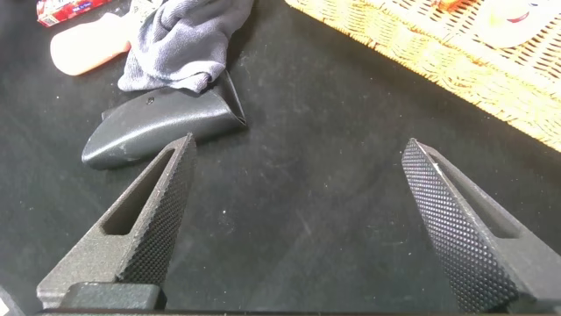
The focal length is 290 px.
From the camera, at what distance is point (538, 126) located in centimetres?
23.2

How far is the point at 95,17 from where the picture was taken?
0.376 metres

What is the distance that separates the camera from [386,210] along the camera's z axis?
0.261m

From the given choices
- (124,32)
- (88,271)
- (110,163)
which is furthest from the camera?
(124,32)

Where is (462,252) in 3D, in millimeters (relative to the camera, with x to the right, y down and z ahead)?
(54, 27, 83)

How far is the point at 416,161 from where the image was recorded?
0.114 m

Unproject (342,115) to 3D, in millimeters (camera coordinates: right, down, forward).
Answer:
(64, -46, 285)

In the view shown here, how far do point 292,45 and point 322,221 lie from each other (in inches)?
7.46

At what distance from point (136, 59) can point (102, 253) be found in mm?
305

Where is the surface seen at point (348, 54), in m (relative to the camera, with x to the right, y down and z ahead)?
(0.072, -0.110, 0.295)

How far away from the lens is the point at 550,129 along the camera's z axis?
0.742ft

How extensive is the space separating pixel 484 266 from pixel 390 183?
19.7cm

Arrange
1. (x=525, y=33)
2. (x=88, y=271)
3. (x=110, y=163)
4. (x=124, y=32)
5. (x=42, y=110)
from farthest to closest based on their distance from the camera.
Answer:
(x=42, y=110) > (x=124, y=32) > (x=110, y=163) > (x=525, y=33) > (x=88, y=271)

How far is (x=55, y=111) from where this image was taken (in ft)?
1.185

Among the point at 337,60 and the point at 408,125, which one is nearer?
the point at 408,125

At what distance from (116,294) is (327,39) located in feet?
0.985

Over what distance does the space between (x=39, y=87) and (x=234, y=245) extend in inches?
13.41

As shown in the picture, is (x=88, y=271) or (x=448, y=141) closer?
(x=88, y=271)

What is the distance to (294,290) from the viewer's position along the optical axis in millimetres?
265

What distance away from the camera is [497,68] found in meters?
0.203

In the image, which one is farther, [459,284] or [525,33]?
[525,33]

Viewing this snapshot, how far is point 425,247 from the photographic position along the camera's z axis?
0.249m

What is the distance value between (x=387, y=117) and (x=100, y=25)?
1.143ft
